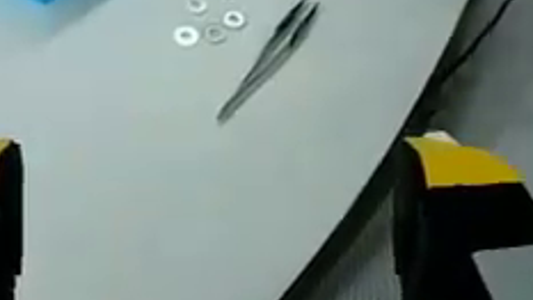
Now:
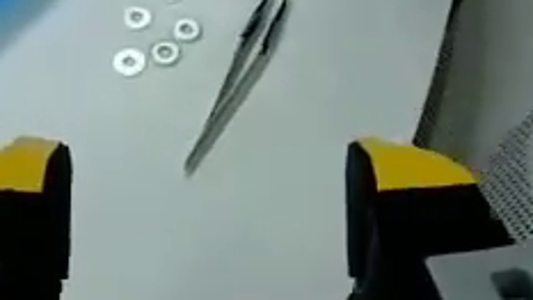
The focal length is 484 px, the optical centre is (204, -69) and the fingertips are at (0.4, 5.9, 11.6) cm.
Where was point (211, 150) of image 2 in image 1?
[240, 109]
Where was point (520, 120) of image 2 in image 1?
[498, 122]
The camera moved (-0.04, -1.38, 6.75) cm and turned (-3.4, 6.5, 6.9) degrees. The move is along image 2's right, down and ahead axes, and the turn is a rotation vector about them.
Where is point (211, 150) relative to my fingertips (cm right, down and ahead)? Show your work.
Match in image 1: (240, 109)
Lens distortion: too large to triangulate
Depth ~ 20.6 cm
Right of the camera ~ 0.3 cm
Down from the camera ~ 10.1 cm
From the fingertips = (right, down, depth) - fingertips = (0.3, 10.1, 20.6) - (0.4, 5.9, 11.6) = (-0.1, 4.2, 9.0) cm
Between the fingers? no
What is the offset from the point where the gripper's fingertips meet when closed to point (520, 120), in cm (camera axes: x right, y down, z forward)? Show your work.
Match in image 1: (498, 122)
Lens distortion: large, but it has little effect on this depth
Without the rotation = (498, 122) rotated by (3.4, -6.5, -6.9) degrees = (440, 49)
Shift in x = 440 - 520 = -80 px
Pixels from centre = 440 - 204 = 236 px
Depth = (focal length * move right - pixels from centre * move ahead) / shift = (484 * (-0.04) - 236 * 6.75) / (-80) = (-19.36 - 1593) / (-80) = -1612.36 / (-80) = 20.2 cm
Right of the camera ~ 16.7 cm
Down from the camera ~ 10.0 cm
From the fingertips = (right, down, depth) - fingertips = (16.7, 10.0, 20.2) - (0.4, 5.9, 11.6) = (16.3, 4.1, 8.6) cm
Between the fingers? no
